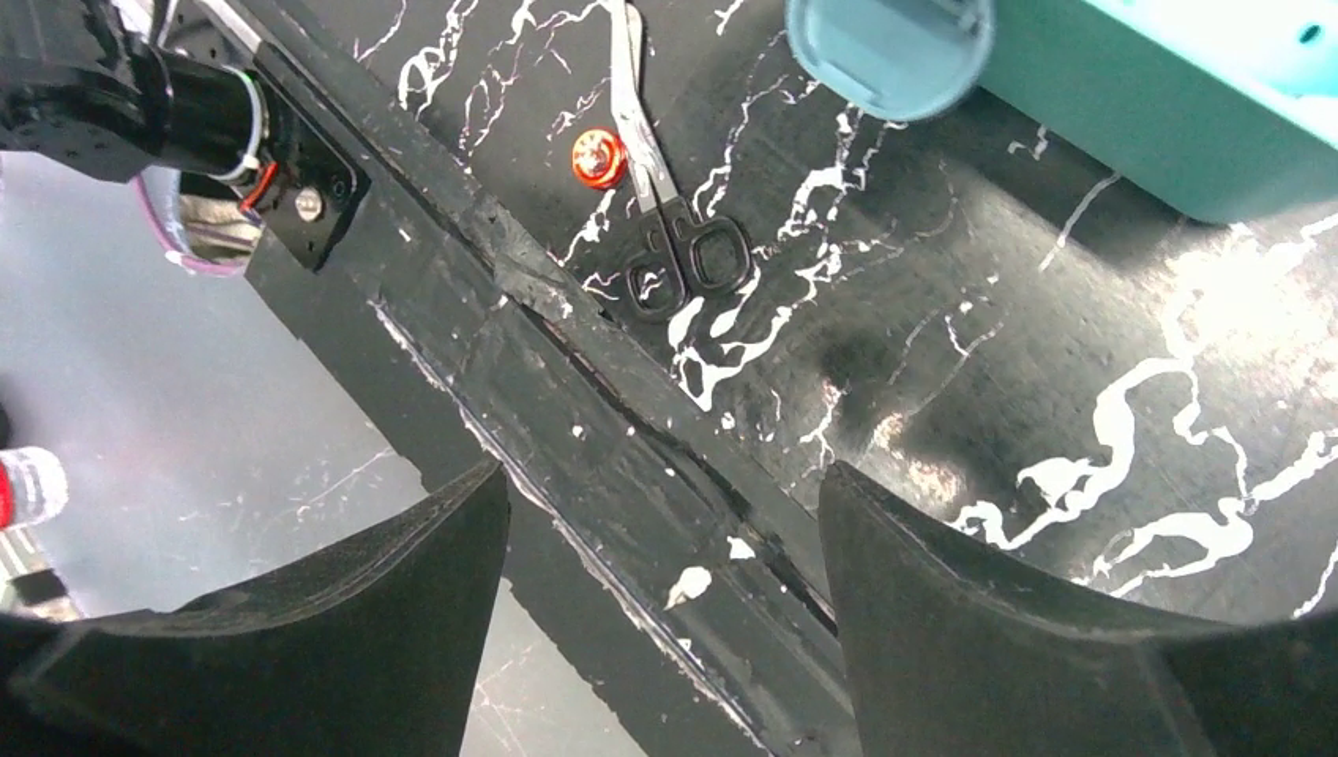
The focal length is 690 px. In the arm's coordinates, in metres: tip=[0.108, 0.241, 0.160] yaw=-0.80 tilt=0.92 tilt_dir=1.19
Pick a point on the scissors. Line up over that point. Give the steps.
Scissors: at (677, 240)
Spot straight below the gripper: (830, 411)
Offset right in the picture ~ -0.066 m
Offset up in the picture ~ 0.073 m
Picture right, in the arm's axes = (cos(yaw), sin(yaw)) = (cos(-0.80), sin(-0.80)) = (0.697, -0.717)
Picture up, in the arm's axes = (-sin(yaw), cos(yaw)) = (0.717, 0.697)
Move = offset right * picture right + offset up * picture up = -0.066 * (0.697, -0.717) + 0.073 * (0.717, 0.697) = (0.006, 0.098) m
New position = tip + move = (0.108, 0.241) + (0.006, 0.098) = (0.114, 0.339) m
Length of the move = sqrt(0.006**2 + 0.098**2) = 0.098 m
Lined up before moving (within 0.02 m)? 0.098 >= 0.02, so no
